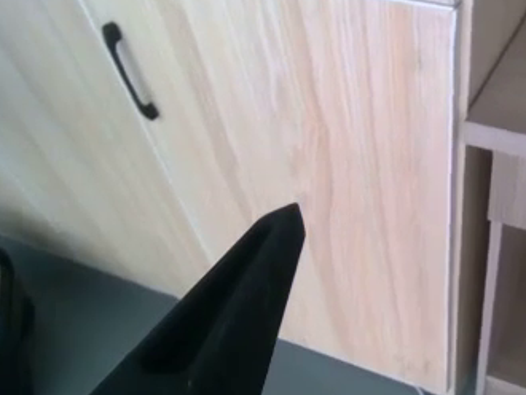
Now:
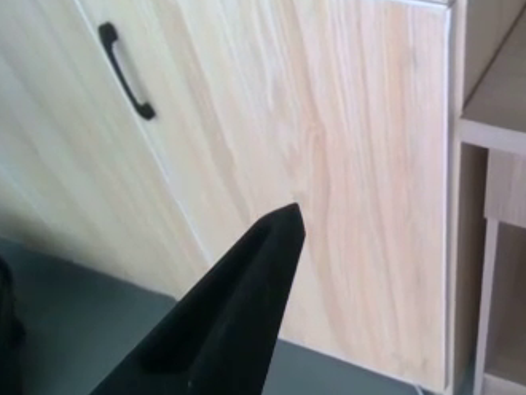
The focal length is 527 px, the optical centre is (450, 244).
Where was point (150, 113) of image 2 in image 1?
[154, 113]
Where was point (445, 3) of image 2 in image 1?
[451, 5]
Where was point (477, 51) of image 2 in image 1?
[482, 53]
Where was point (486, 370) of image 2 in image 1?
[489, 372]
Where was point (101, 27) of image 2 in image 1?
[105, 26]
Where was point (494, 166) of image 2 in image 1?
[499, 168]
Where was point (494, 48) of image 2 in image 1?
[499, 50]
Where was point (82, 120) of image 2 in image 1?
[85, 119]
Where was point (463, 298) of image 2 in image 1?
[465, 300]
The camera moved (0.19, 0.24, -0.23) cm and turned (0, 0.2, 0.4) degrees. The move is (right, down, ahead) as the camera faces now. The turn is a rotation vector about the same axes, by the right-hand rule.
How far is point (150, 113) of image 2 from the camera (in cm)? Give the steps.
Same point in image 1: (154, 113)
Lens distortion: small
Without the rotation = (154, 113) rotated by (0, -0.2, -0.4) degrees = (151, 115)
Disparity in y = 115 − 113 = 2 px, too small to triangulate
Depth by eye ≈ 61.5 cm
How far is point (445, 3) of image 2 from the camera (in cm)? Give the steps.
Same point in image 1: (451, 5)
Lens distortion: small
Without the rotation = (451, 5) rotated by (0, -0.2, -0.4) degrees = (447, 5)
Disparity in x = 447 − 445 = 2 px, too small to triangulate
Depth by eye ≈ 41.3 cm
